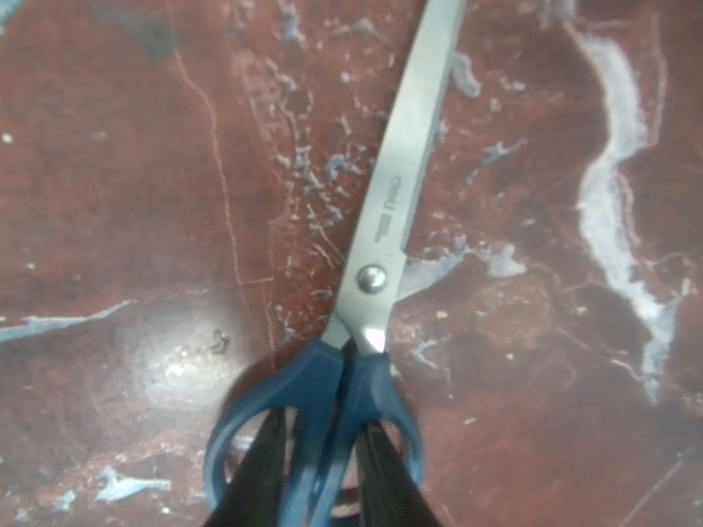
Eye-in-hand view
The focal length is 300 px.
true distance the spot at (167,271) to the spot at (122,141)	3.1cm
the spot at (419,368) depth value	9.6cm
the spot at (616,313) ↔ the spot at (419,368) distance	6.1cm
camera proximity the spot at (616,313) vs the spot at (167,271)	The spot at (167,271)
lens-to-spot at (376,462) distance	7.4cm
